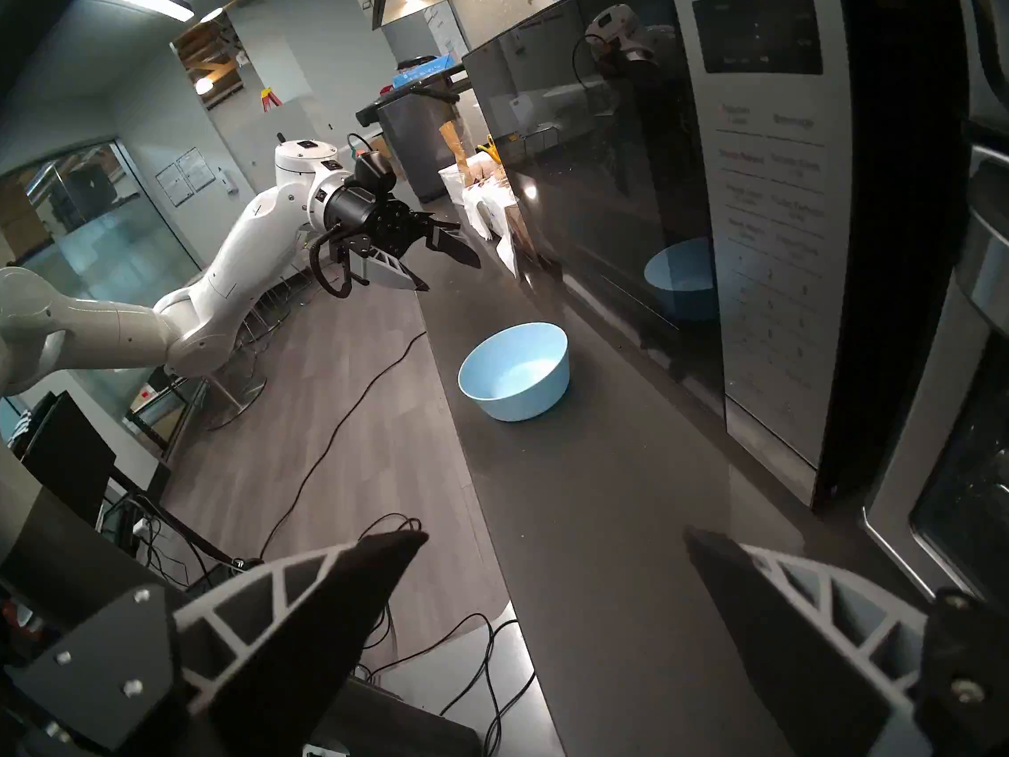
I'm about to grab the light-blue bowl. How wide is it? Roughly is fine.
About 0.12 m.
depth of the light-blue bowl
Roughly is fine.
About 0.49 m.
